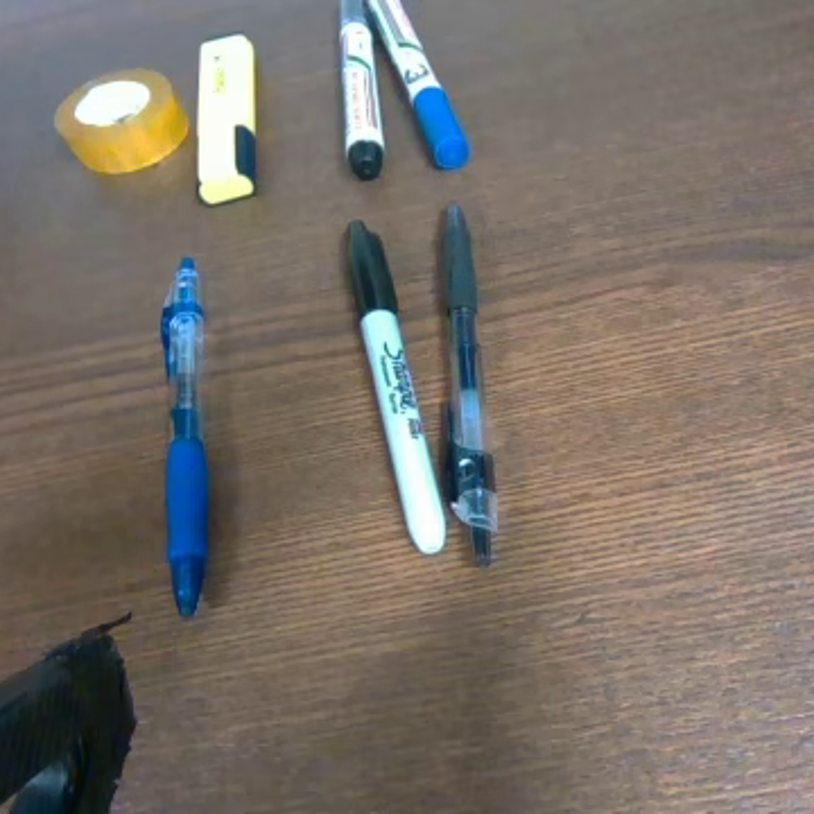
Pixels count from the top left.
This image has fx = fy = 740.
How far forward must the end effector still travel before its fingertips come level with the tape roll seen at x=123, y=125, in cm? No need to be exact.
27 centimetres.
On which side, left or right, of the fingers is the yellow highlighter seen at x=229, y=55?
Left.
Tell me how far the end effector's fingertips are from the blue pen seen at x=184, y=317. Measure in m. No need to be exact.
0.21 metres.
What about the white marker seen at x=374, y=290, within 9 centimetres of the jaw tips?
No.
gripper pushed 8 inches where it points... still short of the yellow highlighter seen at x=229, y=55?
Yes.
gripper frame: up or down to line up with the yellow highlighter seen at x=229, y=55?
Up.
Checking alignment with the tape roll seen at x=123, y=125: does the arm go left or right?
Left.
